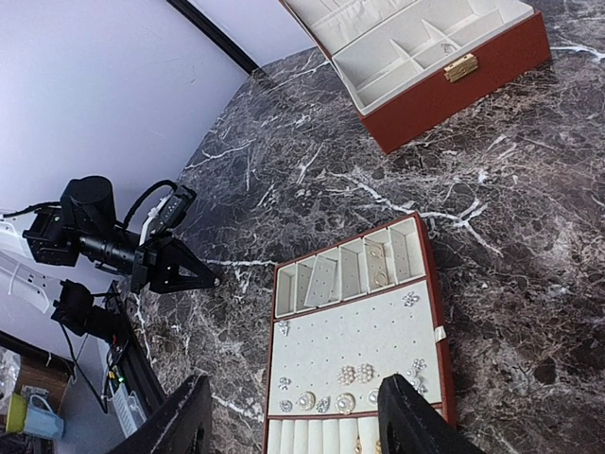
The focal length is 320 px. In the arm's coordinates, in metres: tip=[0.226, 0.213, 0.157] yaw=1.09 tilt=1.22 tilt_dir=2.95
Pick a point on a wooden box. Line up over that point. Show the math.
Wooden box: at (444, 80)
Spot straight below the gripper: (429, 410)
Gap right in the image ~ 0.104 m
Gap up in the image ~ 0.263 m
Image right, in the arm's axes = (cos(yaw), sin(yaw)) = (cos(1.09), sin(1.09)) = (0.462, 0.887)
Image up, in the arm's axes = (-sin(yaw), cos(yaw)) = (-0.887, 0.462)
Move = gap right * image right + gap up * image up = 0.104 * (0.462, 0.887) + 0.263 * (-0.887, 0.462) = (-0.185, 0.214) m
Target = tip + move = (0.226, 0.213) + (-0.185, 0.214) = (0.041, 0.427) m
Length of the move = sqrt((-0.185)**2 + 0.214**2) = 0.283 m
Lined up before the move (within 0.02 m)? 0.283 >= 0.02, so no
